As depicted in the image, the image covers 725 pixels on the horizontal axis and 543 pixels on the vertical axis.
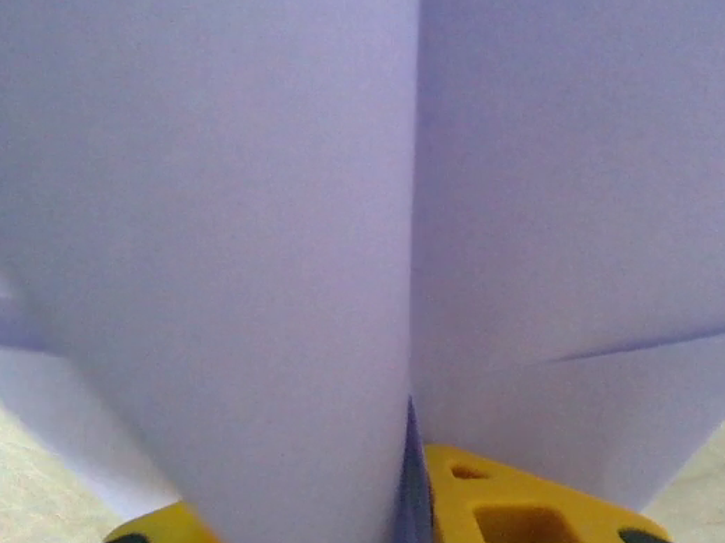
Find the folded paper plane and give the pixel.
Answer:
(280, 211)

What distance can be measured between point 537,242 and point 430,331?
0.022 m

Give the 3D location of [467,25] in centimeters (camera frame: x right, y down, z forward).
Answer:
(1.3, -3.0, 6.6)

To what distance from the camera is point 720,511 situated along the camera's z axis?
3.61 inches

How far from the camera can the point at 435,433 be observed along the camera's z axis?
3.63 inches

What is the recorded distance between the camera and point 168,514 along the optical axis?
70mm

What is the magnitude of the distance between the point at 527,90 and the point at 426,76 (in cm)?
1.3

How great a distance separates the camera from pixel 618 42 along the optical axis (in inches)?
2.57

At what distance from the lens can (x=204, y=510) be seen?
0.237 feet

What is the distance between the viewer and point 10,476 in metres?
0.099

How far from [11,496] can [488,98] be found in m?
0.107

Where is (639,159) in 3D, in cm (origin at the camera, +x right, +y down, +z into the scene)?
(3.6, -1.4, 7.0)

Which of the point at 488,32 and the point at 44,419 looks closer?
the point at 488,32

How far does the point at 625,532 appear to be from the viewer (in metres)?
0.062

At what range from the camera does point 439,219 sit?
0.077 meters
